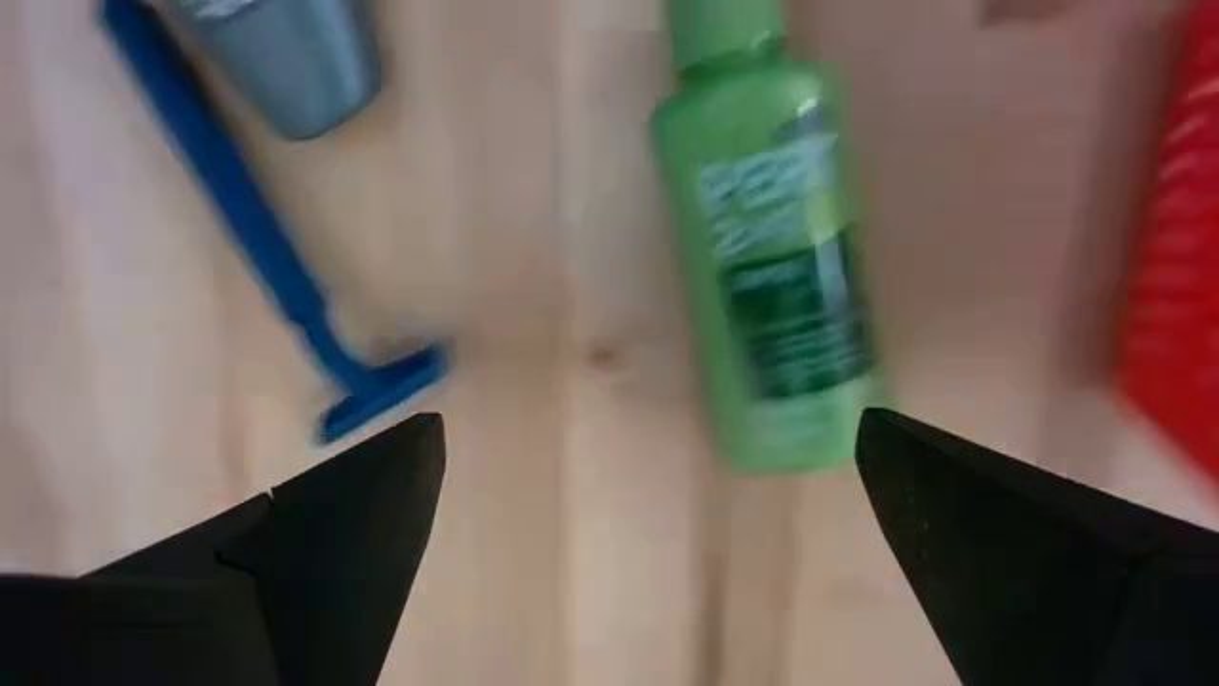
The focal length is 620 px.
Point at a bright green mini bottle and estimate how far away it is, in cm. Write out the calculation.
Position in the image: (762, 267)
Edges: (678, 246), (849, 215)
Span in pixels = sqrt((849 - 678)**2 + (246 - 215)**2) = 174 px
Actual span ~ 3.2 cm
Depth = focal length * actual span / span in pixels = 620 * 3.2 / 174 = 11.4 cm
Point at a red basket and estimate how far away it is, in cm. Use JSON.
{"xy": [1172, 286], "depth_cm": 12.1}
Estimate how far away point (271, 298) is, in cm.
14.9
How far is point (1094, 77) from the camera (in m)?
0.127
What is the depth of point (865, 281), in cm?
14.3
